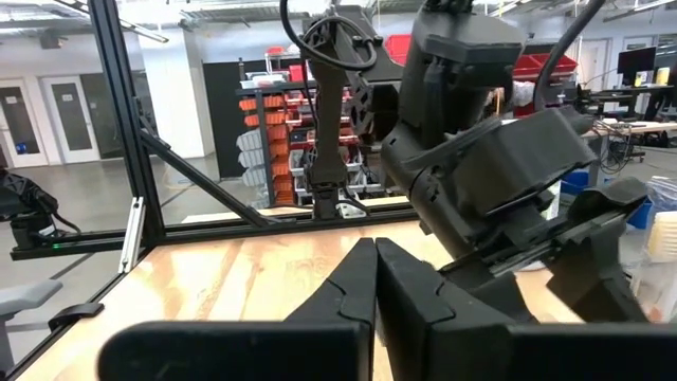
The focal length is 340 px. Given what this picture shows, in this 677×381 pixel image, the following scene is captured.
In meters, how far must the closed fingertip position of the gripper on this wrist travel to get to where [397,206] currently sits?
0.673

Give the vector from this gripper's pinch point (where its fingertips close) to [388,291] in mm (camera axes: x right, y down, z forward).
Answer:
(1, 5, -27)

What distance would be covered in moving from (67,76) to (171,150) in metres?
5.131

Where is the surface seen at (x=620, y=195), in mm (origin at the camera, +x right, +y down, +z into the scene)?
(166, 2, 200)

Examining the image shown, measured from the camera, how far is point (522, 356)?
0.035m

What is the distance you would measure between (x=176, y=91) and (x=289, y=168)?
3042mm

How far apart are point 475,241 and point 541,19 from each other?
5.721 m

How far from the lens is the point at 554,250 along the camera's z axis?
20.4 centimetres

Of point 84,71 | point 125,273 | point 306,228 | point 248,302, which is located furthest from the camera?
point 84,71

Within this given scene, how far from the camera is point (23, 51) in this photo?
13.918 feet

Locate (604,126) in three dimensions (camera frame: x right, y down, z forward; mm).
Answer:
(1890, -469, 2417)

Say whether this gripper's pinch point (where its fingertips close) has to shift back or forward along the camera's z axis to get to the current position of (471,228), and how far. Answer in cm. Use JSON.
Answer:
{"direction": "forward", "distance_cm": 9.2}

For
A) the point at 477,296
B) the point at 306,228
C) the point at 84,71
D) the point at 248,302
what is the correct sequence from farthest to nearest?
the point at 84,71, the point at 306,228, the point at 248,302, the point at 477,296

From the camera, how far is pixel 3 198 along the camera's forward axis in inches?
24.87

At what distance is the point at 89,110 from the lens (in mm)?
4547

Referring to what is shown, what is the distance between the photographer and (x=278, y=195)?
9.090 ft

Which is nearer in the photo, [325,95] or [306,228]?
[325,95]

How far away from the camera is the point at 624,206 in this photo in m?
0.197

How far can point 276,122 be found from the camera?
259.4cm

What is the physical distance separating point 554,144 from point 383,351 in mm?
287

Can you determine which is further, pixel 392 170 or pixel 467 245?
pixel 392 170

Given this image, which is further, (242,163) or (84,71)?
(84,71)

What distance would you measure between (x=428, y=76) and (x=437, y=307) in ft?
0.559

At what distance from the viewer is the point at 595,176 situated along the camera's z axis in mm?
2721

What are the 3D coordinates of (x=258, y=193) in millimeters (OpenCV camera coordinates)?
(-684, 9, 2876)

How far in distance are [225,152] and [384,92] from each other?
4.341 m

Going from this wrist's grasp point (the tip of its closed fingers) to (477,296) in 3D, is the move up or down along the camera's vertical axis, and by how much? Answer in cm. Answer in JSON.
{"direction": "down", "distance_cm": 3.4}
